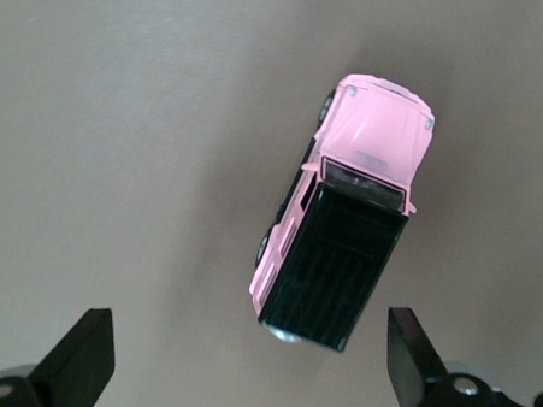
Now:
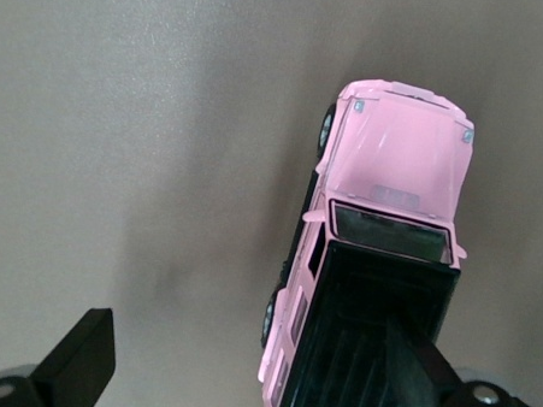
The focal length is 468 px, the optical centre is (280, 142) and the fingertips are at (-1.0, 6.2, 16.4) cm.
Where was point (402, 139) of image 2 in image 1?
[381, 120]
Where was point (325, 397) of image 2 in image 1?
[300, 295]
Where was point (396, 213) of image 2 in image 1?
[369, 173]
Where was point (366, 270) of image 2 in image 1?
[342, 207]
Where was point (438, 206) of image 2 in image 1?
[400, 173]
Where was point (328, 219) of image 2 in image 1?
[319, 169]
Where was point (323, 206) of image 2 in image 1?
[317, 160]
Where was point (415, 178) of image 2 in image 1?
[386, 150]
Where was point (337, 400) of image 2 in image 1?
[309, 298]
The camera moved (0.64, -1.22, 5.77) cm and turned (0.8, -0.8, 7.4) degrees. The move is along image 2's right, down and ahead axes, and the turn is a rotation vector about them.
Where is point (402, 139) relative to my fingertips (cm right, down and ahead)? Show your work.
In image 1: (381, 120)
Lens distortion: small
Without the rotation = (381, 120) rotated by (-0.8, 0.8, -7.4) degrees = (384, 113)
Parallax in y = 113 − 139 = -26 px
Pixels from centre = 113 − 142 = -29 px
Depth = (focal length × move down − pixels from centre × move ahead) ÷ parallax = (468 × (-1.22) − (-29) × 5.77) ÷ (-26) = (-570.96 − (-167.33)) ÷ (-26) = -403.63 ÷ (-26) = 15.5 cm
Right of the camera = (x − centre x) × depth ÷ focal length = (402 − 280) × 15.5 ÷ 468 = 4.0 cm
Down from the camera = (y − centre y) × depth ÷ focal length = (139 − 142) × 15.5 ÷ 468 = -0.1 cm
Offset = (right, down, depth) − fingertips = (4.0, -0.1, 15.5) − (-1.0, 6.2, 16.4) = (5.0, -6.3, -0.9) cm
Would closing now pinch that exact spot? no
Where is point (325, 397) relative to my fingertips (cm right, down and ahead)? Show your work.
In image 1: (300, 295)
Lens distortion: small
Without the rotation = (300, 295) rotated by (-0.8, 0.8, -7.4) degrees = (327, 298)
Parallax in y = 298 − 397 = -99 px
Pixels from centre = 298 − 142 = 156 px
Depth = (focal length × move down − pixels from centre × move ahead) ÷ parallax = (468 × (-1.22) − 156 × 5.77) ÷ (-99) = (-570.96 − 900.12) ÷ (-99) = -1471.08 ÷ (-99) = 14.9 cm
Right of the camera = (x − centre x) × depth ÷ focal length = (325 − 280) × 14.9 ÷ 468 = 1.4 cm
Down from the camera = (y − centre y) × depth ÷ focal length = (397 − 142) × 14.9 ÷ 468 = 8.1 cm
Offset = (right, down, depth) − fingertips = (1.4, 8.1, 14.9) − (-1.0, 6.2, 16.4) = (2.4, 1.9, -1.5) cm
Would closing now pinch that exact spot? no
